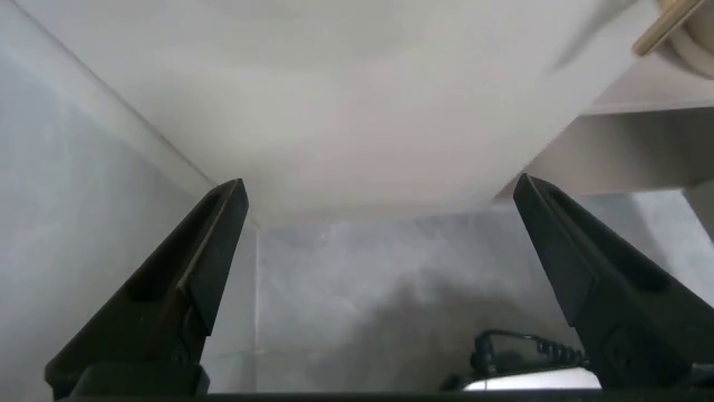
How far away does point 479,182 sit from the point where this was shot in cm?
50.7 cm
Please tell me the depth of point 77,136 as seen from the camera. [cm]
24.9 cm
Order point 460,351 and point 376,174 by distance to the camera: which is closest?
point 376,174
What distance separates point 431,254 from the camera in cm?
73.9 cm
